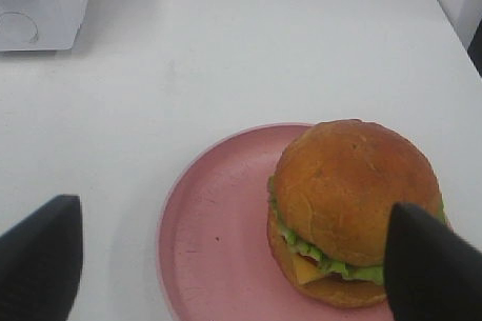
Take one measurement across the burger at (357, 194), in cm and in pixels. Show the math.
Actual span ≈ 11.8 cm
Edges: (288, 281), (403, 138)
Span in the image = √((403 − 288)² + (281 − 138)²) = 184 px
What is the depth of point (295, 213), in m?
0.32
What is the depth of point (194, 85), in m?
0.50
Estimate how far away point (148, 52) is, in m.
0.54
